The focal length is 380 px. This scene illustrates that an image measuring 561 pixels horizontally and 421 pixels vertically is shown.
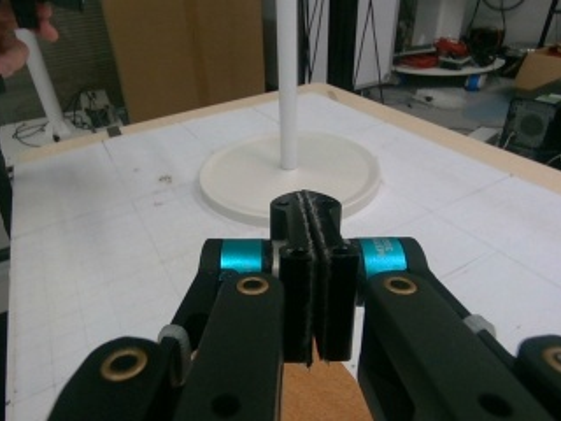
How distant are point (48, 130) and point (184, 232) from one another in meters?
2.17

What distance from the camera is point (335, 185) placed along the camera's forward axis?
1.347 ft

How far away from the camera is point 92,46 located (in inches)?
88.57

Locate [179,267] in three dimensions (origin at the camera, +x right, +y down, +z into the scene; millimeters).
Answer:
(-87, 49, 325)

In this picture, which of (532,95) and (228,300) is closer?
(228,300)

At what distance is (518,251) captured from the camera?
32.8 cm

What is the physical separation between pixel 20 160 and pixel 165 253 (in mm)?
366

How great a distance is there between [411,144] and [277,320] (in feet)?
1.62

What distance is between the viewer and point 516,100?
1501mm

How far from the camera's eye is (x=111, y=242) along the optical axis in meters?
0.36

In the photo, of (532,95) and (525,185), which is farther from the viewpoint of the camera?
(532,95)

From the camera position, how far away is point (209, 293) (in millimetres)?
70

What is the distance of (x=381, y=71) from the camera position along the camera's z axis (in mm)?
2616

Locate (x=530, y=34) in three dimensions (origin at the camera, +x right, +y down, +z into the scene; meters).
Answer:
(1.861, -1.317, 2.914)

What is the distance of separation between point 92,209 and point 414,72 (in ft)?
8.81

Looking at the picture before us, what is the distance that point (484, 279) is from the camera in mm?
302

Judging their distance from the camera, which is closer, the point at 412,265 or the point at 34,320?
the point at 412,265

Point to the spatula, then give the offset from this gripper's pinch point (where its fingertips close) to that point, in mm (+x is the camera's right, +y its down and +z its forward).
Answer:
[321,395], offset (20, 100, 107)
